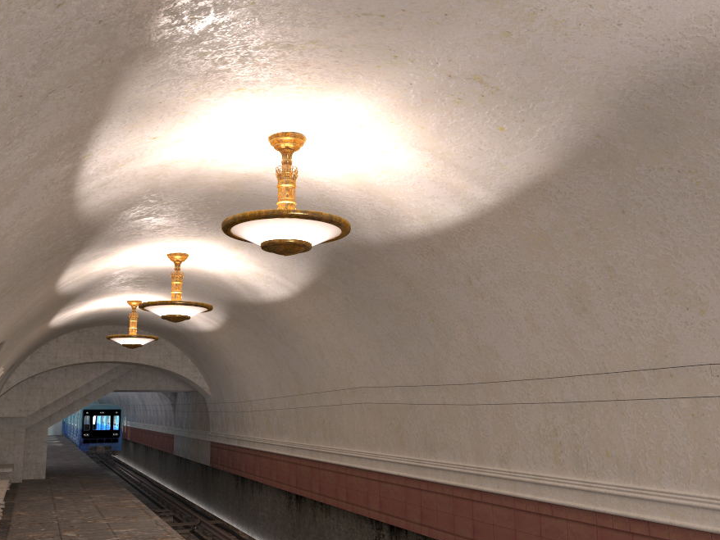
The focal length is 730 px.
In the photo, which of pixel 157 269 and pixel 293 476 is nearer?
pixel 157 269

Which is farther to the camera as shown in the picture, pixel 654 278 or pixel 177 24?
pixel 654 278

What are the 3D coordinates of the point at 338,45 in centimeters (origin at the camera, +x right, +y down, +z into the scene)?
(-13, -133, 432)

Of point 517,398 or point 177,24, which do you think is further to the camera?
point 517,398

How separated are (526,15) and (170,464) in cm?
2499

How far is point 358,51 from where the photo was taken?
4415 mm

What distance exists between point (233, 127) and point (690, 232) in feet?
10.8

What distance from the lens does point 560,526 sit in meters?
6.82

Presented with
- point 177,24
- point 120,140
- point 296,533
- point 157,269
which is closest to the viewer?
point 177,24

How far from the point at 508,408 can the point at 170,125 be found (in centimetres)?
451

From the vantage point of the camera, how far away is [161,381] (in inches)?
841

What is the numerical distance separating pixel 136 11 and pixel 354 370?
26.4ft

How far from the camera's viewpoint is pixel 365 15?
13.1ft

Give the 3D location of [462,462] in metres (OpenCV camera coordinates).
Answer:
(1.18, 2.22, 8.38)

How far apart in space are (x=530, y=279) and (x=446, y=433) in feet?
9.67

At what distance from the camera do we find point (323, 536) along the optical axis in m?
12.4

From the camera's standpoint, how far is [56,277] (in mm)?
8759

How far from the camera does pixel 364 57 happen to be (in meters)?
4.50

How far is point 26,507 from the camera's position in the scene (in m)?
13.9

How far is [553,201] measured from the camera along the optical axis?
556 cm

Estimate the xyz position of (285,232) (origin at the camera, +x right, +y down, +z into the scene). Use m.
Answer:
(-0.55, -0.28, 5.40)

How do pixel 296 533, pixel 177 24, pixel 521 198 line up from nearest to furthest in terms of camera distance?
pixel 177 24 < pixel 521 198 < pixel 296 533

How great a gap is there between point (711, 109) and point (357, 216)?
381cm
